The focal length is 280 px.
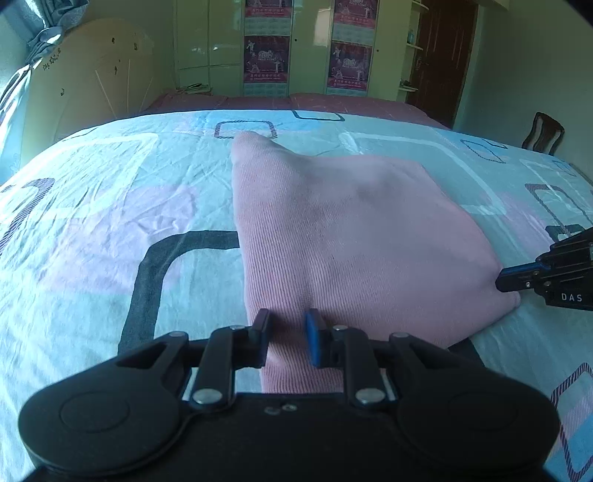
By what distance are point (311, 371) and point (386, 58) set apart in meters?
2.798

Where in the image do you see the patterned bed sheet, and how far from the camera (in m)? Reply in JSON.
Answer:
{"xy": [92, 222], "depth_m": 0.239}

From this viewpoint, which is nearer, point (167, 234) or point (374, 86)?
point (167, 234)

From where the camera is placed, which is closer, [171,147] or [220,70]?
[171,147]

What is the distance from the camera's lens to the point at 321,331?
11.3 cm

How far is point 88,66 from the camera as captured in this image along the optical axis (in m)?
0.677

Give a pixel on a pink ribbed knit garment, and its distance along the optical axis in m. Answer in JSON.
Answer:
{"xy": [352, 230], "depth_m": 0.197}

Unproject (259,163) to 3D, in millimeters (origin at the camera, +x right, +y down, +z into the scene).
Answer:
(-28, -78, 235)

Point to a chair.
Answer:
(543, 134)

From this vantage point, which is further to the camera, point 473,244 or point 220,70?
point 220,70

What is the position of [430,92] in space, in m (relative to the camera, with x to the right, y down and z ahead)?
(1.700, -1.945, 2.649)

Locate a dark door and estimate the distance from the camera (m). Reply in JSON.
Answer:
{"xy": [440, 55], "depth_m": 2.305}

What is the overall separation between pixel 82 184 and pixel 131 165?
0.078 metres

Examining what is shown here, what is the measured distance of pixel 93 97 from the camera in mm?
787

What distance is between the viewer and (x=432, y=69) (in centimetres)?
243.8

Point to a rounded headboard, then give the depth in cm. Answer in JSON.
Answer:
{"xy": [92, 74], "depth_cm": 73.1}

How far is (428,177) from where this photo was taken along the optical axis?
0.310 m

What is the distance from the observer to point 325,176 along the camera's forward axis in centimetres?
24.6

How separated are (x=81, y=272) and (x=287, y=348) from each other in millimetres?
190

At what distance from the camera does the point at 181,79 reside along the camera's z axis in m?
1.960

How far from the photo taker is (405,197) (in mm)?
254

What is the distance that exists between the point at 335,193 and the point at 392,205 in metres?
0.057
